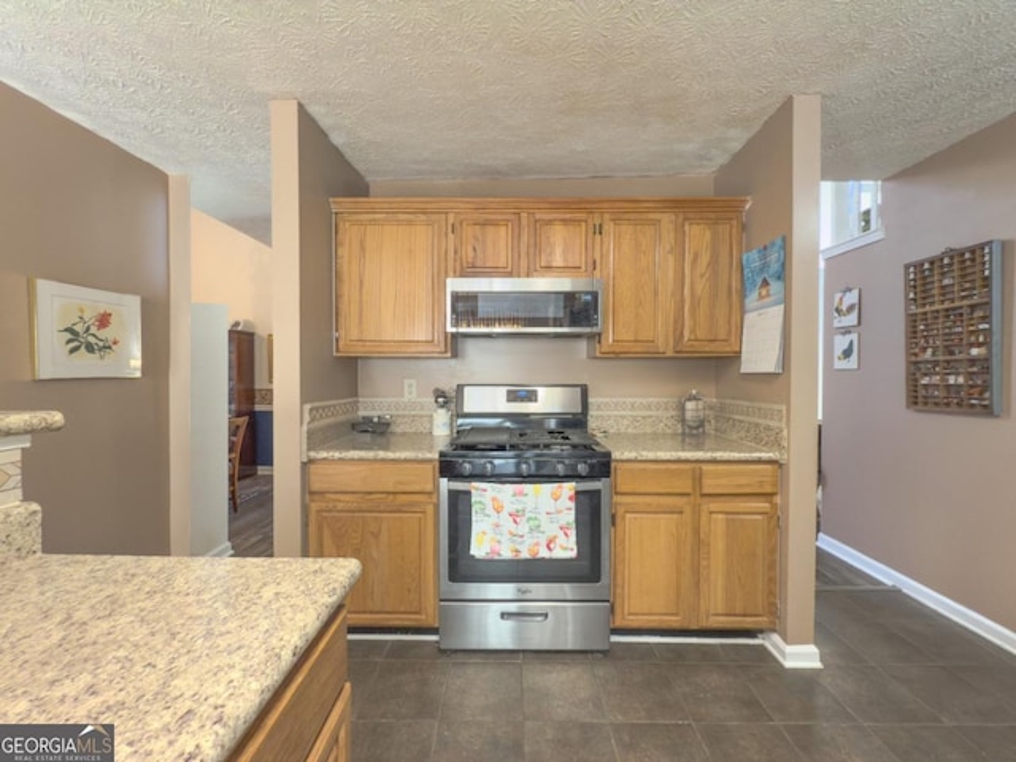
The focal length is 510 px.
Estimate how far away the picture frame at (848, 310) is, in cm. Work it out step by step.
Edges: (846, 288), (846, 329)
Actual size ≈ 27.7 cm
Size in pixels = 329 - 288 = 41 px
Depth = focal length * actual size / size in pixels = 510 * 27.7 / 41 = 344.6 cm
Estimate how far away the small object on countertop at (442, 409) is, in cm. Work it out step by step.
Edges: (442, 388), (441, 436)
Actual size ≈ 27.9 cm
Size in pixels = sqrt((442 - 441)^2 + (436 - 388)^2) = 48 px
Depth = focal length * actual size / size in pixels = 510 * 27.9 / 48 = 296.4 cm
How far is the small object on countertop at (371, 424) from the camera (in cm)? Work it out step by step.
Edges: (350, 424), (391, 424)
Actual size ≈ 23.0 cm
Size in pixels = 391 - 350 = 41 px
Depth = focal length * actual size / size in pixels = 510 * 23.0 / 41 = 286.1 cm
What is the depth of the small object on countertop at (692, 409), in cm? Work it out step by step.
Edges: (693, 389), (692, 434)
Actual size ≈ 25.7 cm
Size in pixels = sqrt((693 - 692)^2 + (434 - 389)^2) = 45 px
Depth = focal length * actual size / size in pixels = 510 * 25.7 / 45 = 291.3 cm
